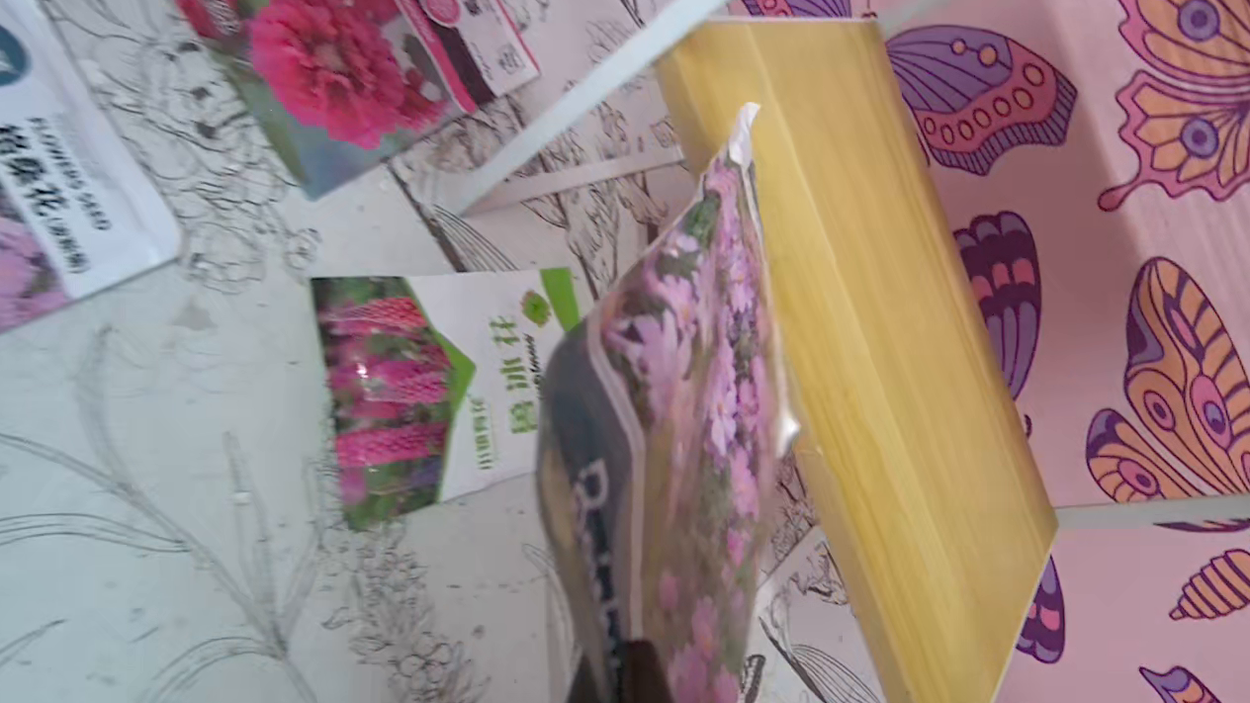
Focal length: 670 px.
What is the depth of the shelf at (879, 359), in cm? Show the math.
True size ≈ 28.5 cm
Edge pixels: (754, 20), (999, 682)
Size in pixels = √((999 - 754)² + (682 - 20)²) = 706 px
Depth = focal length · true size / size in pixels = 670 · 28.5 / 706 = 27.0 cm
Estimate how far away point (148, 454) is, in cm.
24.5
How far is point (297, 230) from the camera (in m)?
0.299
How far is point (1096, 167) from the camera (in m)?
0.484
